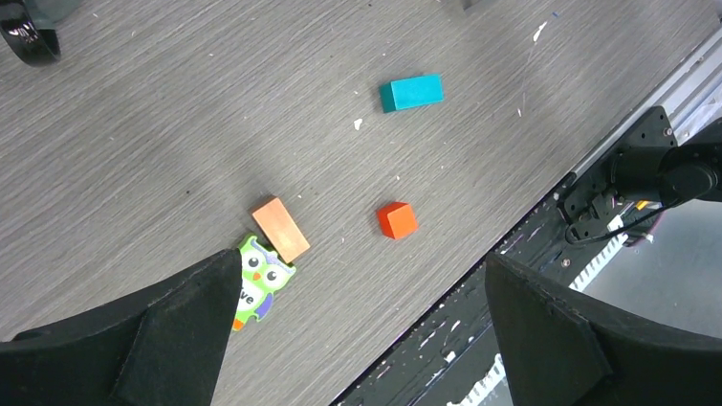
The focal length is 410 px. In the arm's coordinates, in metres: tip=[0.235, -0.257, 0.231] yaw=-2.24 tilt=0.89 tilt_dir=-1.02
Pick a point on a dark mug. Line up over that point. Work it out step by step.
Dark mug: pixel (26, 10)
Spot straight below the gripper: (271, 219)
Gap right in the picture ≈ -0.136 m
Gap up in the picture ≈ 0.117 m
Picture right, in the arm's axes = (cos(yaw), sin(yaw)) = (cos(-2.24), sin(-2.24)) = (-0.620, -0.784)
Picture up, in the arm's axes = (-sin(yaw), cos(yaw)) = (0.784, -0.620)
Move = gap right × picture right + gap up × picture up = -0.136 × (-0.620, -0.784) + 0.117 × (0.784, -0.620) = (0.176, 0.034) m
Target = tip + move = (0.235, -0.257) + (0.176, 0.034) = (0.411, -0.223) m
Distance to move = √(0.176² + 0.034²) = 0.179 m
Lined up to begin with (within 0.02 m)? 0.179 ≥ 0.02, so no
